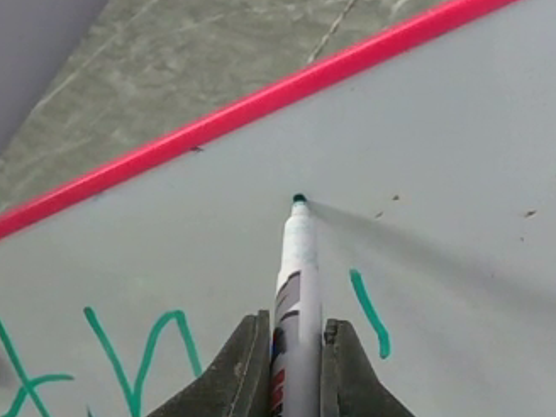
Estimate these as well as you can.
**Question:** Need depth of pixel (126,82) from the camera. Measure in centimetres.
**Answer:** 67.7 centimetres

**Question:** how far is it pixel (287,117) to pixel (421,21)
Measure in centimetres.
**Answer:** 4.0 centimetres

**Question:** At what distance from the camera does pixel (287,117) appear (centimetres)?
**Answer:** 18.1 centimetres

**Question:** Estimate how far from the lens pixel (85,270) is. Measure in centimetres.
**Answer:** 21.9 centimetres

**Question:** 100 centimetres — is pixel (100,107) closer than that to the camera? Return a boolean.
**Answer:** true

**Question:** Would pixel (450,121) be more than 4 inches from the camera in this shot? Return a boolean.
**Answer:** true

